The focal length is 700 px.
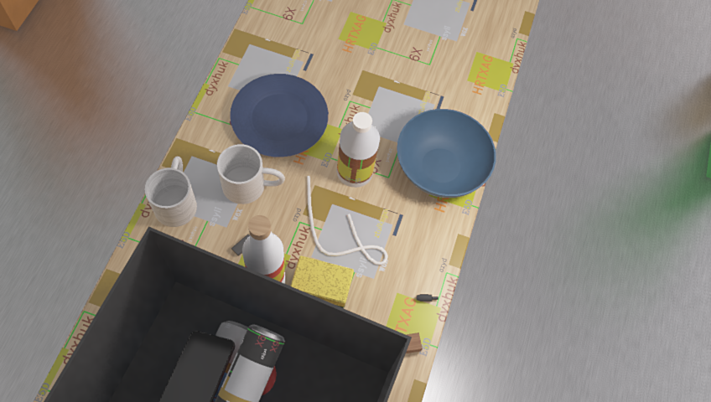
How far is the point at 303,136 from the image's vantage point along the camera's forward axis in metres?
1.256

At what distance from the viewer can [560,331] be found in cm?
178.9

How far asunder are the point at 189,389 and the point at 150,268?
0.587ft

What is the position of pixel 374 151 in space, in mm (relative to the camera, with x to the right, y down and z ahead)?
(31, -81, 1134)

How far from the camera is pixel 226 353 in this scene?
1004 millimetres

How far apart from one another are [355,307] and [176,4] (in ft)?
4.549

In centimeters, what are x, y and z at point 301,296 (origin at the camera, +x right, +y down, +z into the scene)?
(-7.1, 12.6, 92.1)

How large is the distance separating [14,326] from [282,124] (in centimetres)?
92.8

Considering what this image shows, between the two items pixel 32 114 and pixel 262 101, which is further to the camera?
pixel 32 114

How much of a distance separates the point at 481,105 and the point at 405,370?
20.68 inches

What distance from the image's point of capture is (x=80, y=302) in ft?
5.683

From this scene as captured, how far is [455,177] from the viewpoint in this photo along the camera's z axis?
124.9 centimetres

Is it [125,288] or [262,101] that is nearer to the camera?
[125,288]

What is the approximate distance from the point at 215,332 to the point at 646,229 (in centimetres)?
132.6

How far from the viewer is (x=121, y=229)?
1.822 meters

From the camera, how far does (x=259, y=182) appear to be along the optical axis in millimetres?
1168

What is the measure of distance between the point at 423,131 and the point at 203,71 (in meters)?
1.002

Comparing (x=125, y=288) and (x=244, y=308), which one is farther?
(x=244, y=308)

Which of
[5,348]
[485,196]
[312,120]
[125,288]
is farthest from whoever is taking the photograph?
[485,196]

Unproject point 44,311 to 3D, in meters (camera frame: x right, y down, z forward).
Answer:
(-0.764, 0.273, 1.716)

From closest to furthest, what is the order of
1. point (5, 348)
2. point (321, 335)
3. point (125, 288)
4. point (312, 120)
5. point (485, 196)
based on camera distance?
point (125, 288) < point (321, 335) < point (312, 120) < point (5, 348) < point (485, 196)

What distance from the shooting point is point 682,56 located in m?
2.199

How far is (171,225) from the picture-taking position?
117.0 cm
